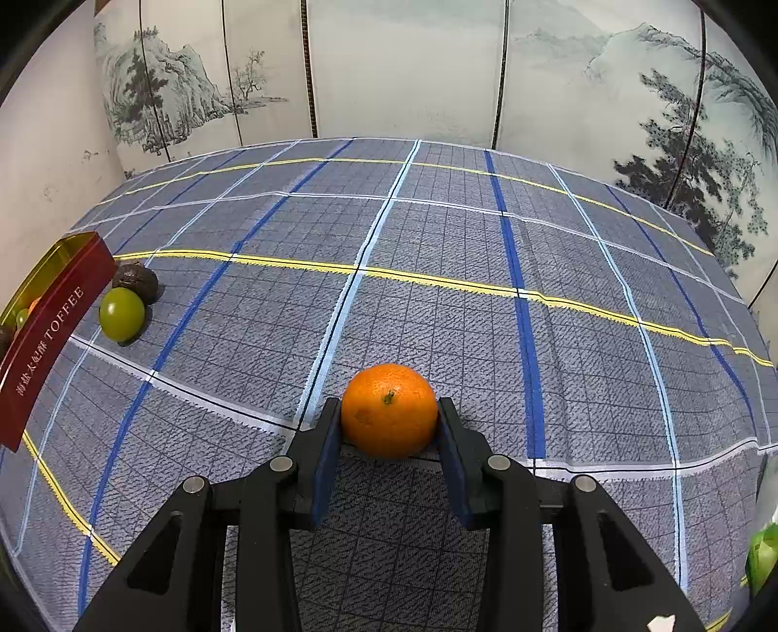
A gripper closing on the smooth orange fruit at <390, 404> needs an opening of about 36mm.
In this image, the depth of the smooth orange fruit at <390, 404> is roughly 103mm.
